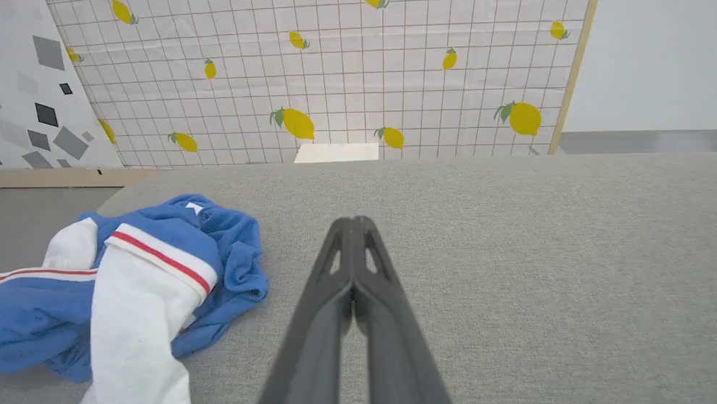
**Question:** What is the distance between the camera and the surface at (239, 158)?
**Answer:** 101.4cm

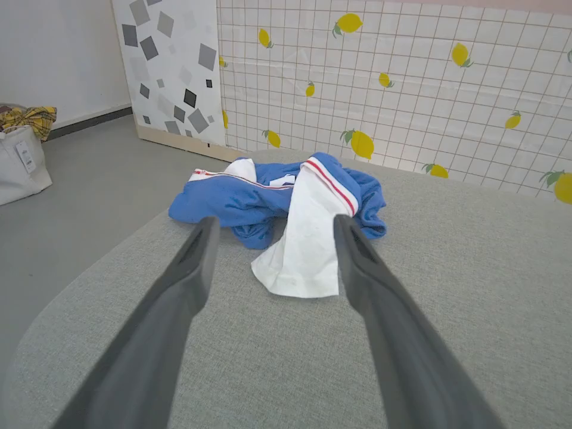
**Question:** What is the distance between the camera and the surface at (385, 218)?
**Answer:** 35.9cm

